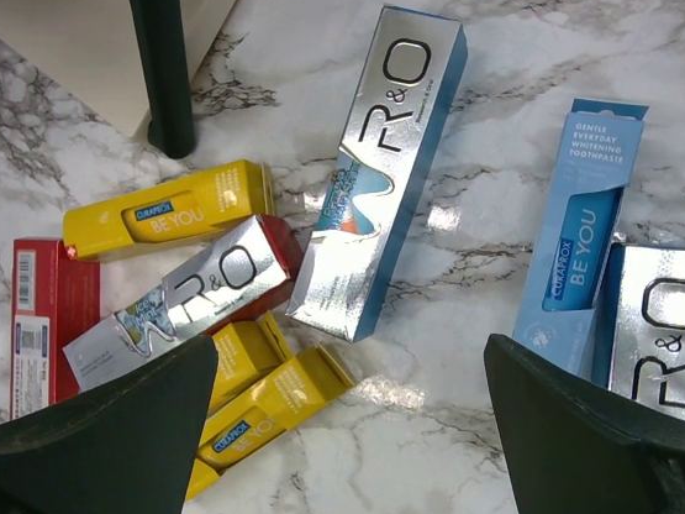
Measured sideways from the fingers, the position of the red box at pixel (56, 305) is 9 inches to the left.
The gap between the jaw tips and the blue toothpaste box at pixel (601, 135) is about 7 inches.
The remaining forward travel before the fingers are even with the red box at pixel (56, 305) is 5 inches.
